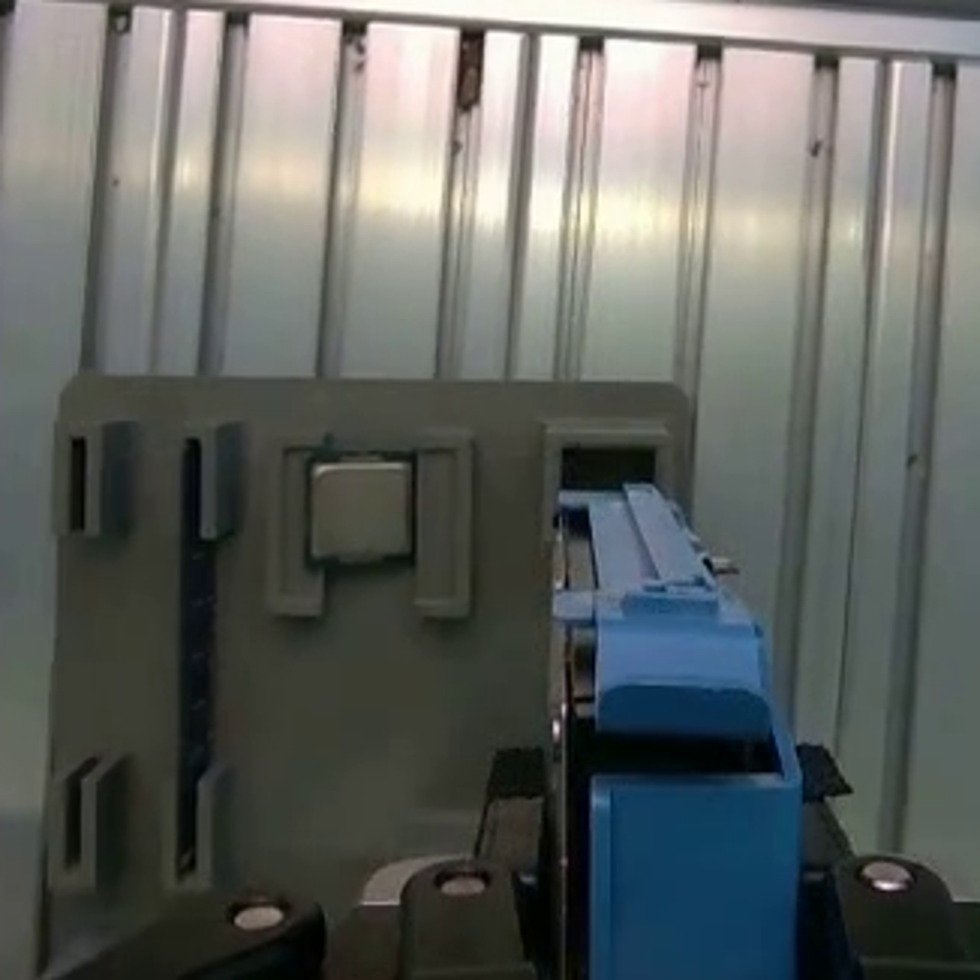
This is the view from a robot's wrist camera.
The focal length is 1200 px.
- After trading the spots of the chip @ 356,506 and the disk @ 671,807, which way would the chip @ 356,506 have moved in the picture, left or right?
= right
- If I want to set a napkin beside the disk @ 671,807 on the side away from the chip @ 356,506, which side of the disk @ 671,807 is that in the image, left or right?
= right
